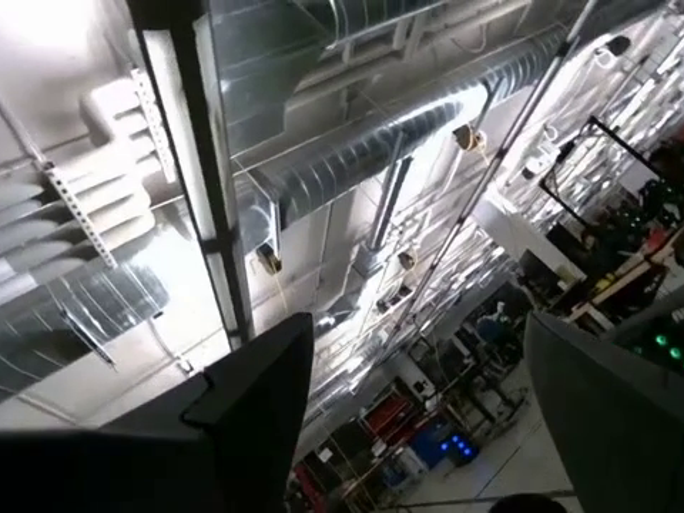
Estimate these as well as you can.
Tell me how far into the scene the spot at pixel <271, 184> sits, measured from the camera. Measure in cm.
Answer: It's 308cm away.
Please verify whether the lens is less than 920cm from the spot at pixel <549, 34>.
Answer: Yes
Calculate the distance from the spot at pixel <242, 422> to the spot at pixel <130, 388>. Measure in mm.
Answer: It comes to 4549mm.
